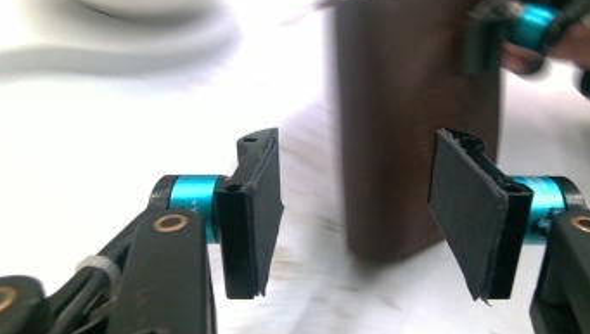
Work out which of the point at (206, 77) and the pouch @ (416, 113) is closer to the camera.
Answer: Closer: the pouch @ (416, 113)
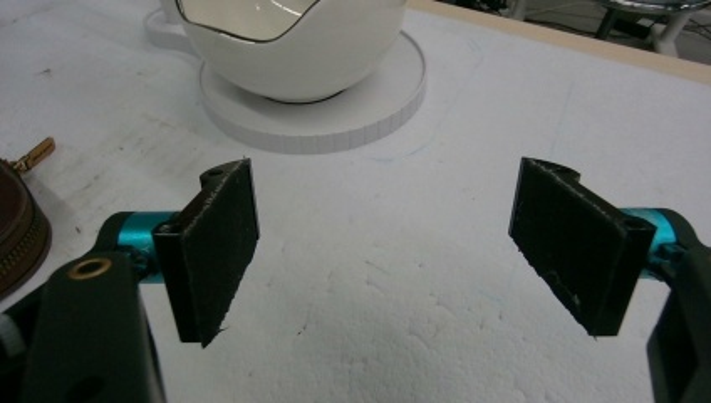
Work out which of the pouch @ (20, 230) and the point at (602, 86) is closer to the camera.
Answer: Closer: the pouch @ (20, 230)
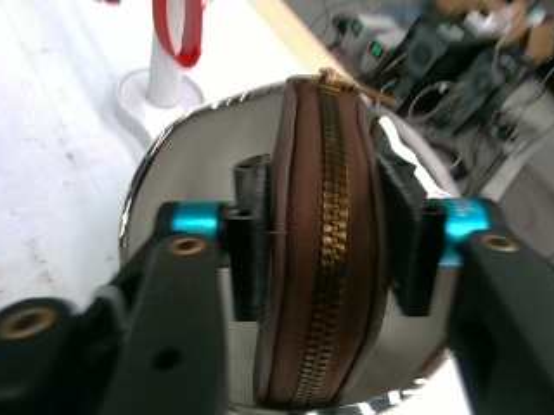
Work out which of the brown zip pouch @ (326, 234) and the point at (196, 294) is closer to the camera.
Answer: Closer: the point at (196, 294)
